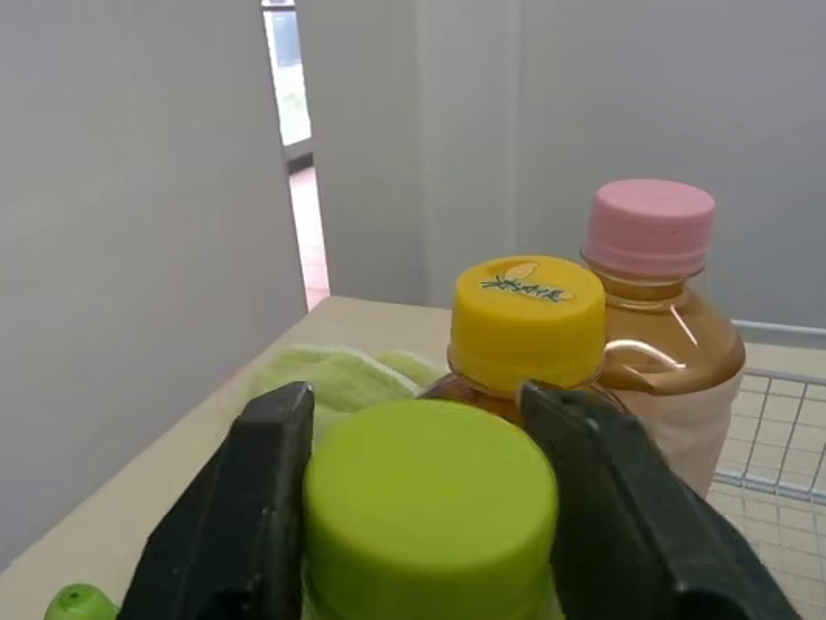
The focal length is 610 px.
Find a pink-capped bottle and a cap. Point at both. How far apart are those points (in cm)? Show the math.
Pink-capped bottle: pixel (676, 355), depth: about 16.7 cm
Cap: pixel (651, 225), depth: about 15.3 cm
Offset in the image plane: about 3.6 cm
Depth offset = 16.7 - 15.3 = 1.4 cm
Total distance = sqrt(offset in the image plane^2 + depth offset^2) = sqrt(3.6^2 + 1.4^2) = 3.9 cm
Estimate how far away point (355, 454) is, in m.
0.077
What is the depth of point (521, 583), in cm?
6.8
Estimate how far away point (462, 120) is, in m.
0.859
